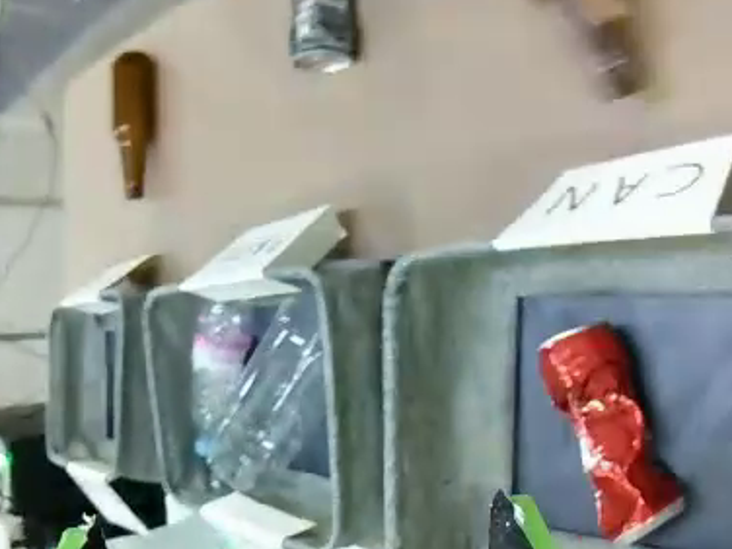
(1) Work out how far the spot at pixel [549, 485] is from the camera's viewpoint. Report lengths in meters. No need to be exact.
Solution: Close to 0.47 m.
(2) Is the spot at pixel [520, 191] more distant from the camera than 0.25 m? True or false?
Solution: True.
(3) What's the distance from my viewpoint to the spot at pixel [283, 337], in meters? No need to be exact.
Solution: Roughly 0.58 m from the viewpoint.
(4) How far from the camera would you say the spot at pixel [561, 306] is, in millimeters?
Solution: I'd say 465 mm.
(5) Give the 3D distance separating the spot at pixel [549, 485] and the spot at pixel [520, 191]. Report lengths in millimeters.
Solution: That's roughly 205 mm.
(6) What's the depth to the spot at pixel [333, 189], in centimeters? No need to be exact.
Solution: Roughly 64 cm from the viewpoint.
